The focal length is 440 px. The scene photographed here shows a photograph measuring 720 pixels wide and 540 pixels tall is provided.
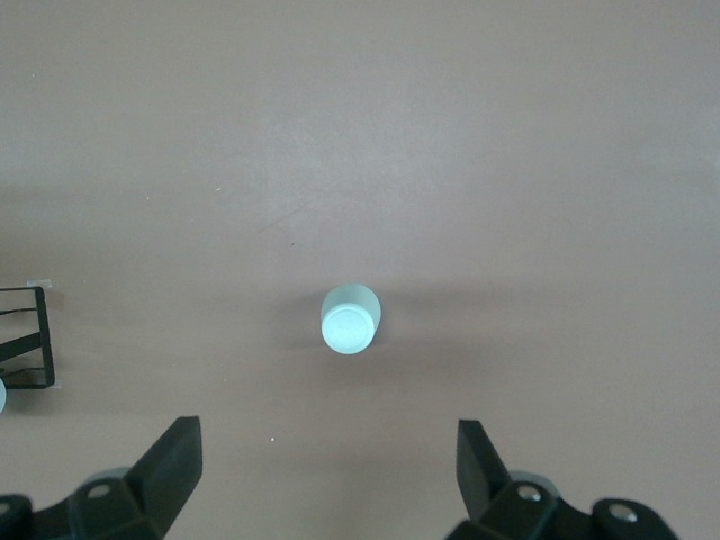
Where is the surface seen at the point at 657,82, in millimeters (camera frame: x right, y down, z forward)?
(345, -221, 505)

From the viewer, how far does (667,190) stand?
0.520m

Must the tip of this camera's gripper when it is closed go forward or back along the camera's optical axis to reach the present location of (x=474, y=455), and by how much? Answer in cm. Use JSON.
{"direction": "back", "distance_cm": 4.0}

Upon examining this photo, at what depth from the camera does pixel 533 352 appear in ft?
1.795

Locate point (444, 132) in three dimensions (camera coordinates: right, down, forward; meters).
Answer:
(0.097, -0.166, 0.516)

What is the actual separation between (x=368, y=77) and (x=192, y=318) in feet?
1.201

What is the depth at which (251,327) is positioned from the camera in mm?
550

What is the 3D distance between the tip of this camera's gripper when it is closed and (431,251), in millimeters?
391

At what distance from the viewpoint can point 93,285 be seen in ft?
1.793

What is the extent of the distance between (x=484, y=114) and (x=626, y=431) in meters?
0.442

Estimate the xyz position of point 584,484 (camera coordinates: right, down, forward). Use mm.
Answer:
(292, 280, 567)

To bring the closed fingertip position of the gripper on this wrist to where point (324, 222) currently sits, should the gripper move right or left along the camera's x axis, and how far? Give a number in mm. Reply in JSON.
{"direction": "left", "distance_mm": 36}

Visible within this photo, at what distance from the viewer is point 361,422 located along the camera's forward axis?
1.844 feet

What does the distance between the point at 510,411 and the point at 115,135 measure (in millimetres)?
599

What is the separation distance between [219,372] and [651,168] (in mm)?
589

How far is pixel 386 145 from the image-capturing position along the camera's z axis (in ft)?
1.703

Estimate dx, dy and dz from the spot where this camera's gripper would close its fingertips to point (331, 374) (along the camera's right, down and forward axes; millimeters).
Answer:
(-29, 71, 391)

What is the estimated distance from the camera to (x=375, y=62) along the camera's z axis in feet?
1.664

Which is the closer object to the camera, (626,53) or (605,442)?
(626,53)

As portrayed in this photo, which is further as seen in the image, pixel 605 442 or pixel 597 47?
pixel 605 442

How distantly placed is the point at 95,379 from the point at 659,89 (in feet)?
2.571

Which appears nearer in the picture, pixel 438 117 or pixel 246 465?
pixel 438 117

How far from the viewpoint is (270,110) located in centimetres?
51.6

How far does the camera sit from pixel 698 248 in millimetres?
527

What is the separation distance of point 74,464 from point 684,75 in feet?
2.968
